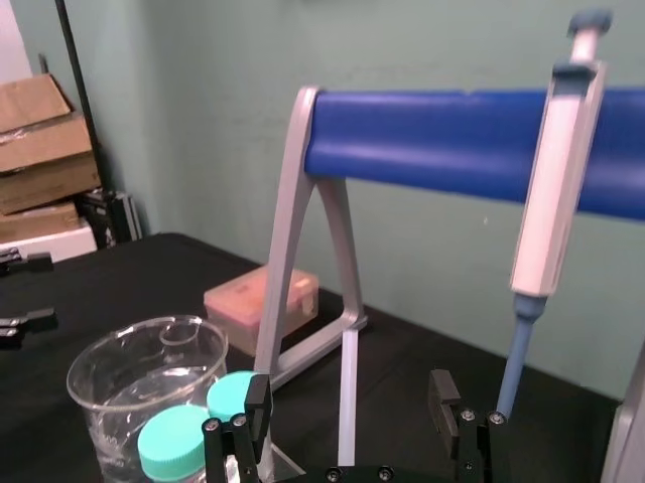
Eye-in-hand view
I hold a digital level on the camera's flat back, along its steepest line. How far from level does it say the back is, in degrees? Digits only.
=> 69
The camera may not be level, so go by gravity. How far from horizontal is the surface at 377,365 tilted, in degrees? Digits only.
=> 0
